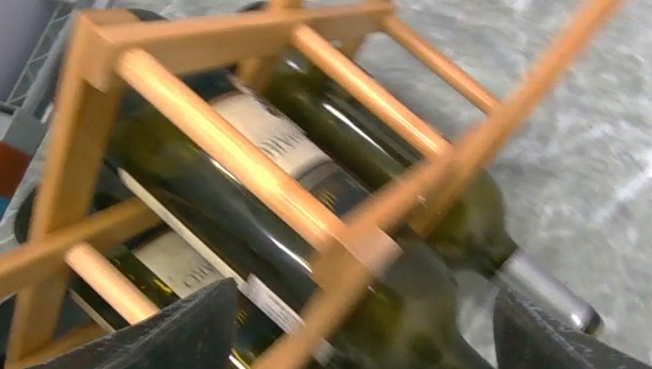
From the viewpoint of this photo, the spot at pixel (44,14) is 0.475 metres away.
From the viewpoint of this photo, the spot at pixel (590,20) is 0.201 metres away.
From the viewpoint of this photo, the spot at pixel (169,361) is 0.105 metres away.
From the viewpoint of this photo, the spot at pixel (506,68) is 0.443 metres away.
